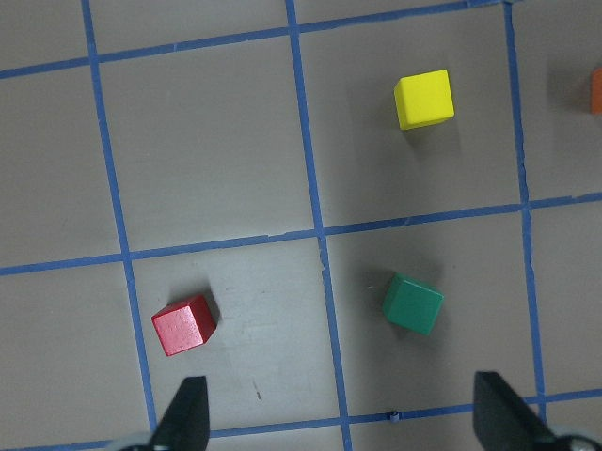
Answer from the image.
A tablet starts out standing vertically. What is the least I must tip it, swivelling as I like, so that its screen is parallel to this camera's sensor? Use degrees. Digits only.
85

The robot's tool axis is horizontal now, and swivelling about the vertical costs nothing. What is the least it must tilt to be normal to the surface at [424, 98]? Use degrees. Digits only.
89

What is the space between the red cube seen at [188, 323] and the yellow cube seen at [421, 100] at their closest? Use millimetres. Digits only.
297

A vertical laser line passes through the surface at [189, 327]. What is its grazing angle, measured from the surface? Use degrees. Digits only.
89

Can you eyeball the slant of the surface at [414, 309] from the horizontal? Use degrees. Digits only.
1

